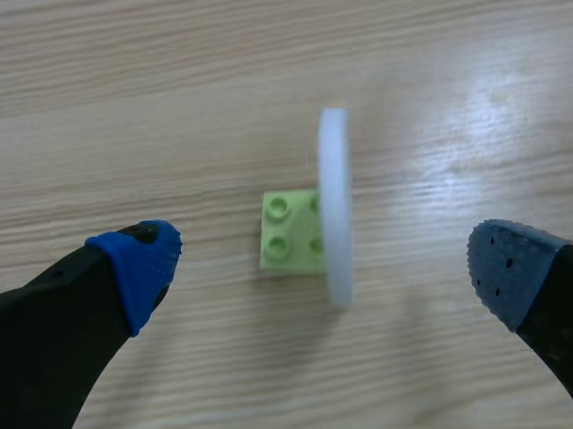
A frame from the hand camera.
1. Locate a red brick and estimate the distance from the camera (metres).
The camera can't see the red brick from here.
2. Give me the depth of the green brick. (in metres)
Around 0.160 metres.
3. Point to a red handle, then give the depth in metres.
There isn't a red handle in this view.
